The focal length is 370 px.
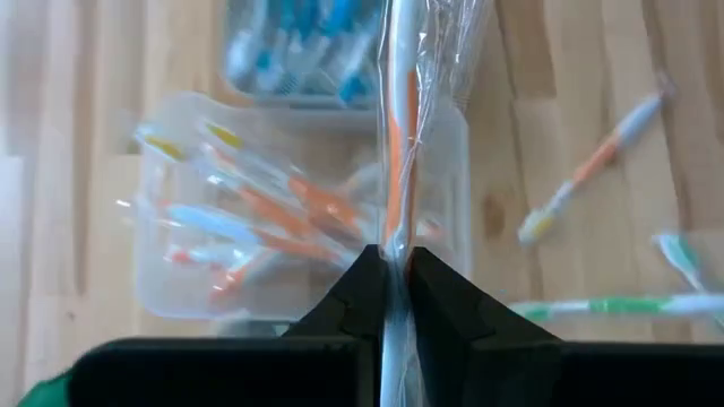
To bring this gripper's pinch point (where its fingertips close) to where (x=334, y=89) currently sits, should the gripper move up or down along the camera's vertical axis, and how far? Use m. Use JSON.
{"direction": "up", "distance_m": 0.094}

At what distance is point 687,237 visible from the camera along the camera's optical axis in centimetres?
30.1

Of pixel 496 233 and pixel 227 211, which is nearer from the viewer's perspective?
pixel 227 211

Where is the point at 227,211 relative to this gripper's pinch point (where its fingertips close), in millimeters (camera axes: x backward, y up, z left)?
(-122, 16, 96)

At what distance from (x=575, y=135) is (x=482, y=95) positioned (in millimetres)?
86

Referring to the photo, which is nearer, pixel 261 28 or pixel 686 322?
pixel 261 28

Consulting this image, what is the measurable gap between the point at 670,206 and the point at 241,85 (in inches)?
13.82

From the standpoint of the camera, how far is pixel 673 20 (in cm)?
32.9

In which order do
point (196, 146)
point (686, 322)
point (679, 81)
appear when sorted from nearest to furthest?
point (196, 146), point (686, 322), point (679, 81)

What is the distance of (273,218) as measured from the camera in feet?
0.79

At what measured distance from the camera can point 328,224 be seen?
0.25 metres

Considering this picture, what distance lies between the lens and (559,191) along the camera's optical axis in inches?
12.06

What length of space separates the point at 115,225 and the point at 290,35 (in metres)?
0.21

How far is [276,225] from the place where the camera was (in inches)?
9.40

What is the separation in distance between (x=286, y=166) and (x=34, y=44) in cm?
27.7

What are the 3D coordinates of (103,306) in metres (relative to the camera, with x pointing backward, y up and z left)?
(-0.290, -0.080, 0.209)

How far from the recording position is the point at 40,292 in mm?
291

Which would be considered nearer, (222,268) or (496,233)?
(222,268)

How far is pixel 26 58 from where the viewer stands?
31.9 cm

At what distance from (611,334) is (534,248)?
3.54 inches

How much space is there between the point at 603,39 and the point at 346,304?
0.38 m

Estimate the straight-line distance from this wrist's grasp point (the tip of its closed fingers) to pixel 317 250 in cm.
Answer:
13.8

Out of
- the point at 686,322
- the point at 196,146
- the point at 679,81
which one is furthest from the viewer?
the point at 679,81

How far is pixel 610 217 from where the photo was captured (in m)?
0.30

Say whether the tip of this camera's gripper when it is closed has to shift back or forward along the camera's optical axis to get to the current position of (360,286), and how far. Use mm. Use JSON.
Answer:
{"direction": "back", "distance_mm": 32}

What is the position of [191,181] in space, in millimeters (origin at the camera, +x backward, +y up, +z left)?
(-225, 16, 106)

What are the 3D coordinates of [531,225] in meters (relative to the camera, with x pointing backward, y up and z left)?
(-0.302, -0.015, -0.138)
